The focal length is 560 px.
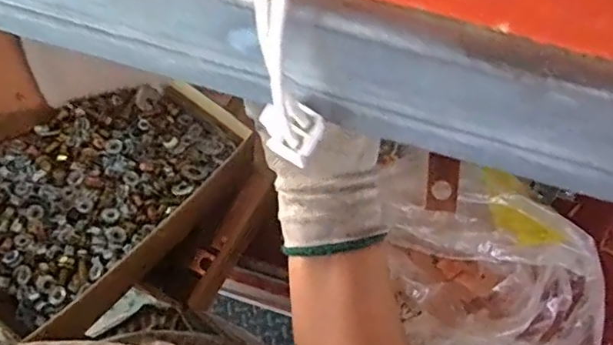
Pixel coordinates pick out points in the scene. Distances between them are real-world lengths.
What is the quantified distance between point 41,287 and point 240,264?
14.8cm

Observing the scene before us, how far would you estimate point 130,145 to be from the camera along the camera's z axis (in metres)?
0.43

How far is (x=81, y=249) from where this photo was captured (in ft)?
1.24

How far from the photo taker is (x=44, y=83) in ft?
0.81

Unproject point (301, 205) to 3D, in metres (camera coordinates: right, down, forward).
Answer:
(-0.002, 0.020, 0.332)

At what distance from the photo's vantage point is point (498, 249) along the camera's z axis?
364 mm

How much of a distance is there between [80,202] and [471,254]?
27.5 centimetres

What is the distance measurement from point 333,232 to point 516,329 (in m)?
0.16

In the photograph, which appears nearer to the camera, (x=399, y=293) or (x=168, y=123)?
(x=399, y=293)

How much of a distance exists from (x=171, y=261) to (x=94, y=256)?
0.06m

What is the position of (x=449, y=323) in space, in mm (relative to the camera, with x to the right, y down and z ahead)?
(107, 113, 403)

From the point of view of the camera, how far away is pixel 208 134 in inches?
17.71

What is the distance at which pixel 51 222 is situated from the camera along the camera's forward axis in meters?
0.39

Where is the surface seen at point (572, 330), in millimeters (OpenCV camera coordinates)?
(194, 115, 388)

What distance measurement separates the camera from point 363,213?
13.02 inches

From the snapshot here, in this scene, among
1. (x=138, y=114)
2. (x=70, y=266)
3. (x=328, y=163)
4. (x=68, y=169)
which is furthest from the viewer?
(x=138, y=114)

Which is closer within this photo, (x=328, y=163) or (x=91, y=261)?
(x=328, y=163)

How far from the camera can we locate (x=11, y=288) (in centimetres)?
36.3

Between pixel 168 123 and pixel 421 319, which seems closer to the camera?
pixel 421 319

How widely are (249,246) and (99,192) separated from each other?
11.9cm

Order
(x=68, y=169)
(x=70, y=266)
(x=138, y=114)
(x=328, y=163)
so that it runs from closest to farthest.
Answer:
(x=328, y=163)
(x=70, y=266)
(x=68, y=169)
(x=138, y=114)

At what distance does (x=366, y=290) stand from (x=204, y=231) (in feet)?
0.53

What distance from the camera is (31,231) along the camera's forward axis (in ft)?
1.24
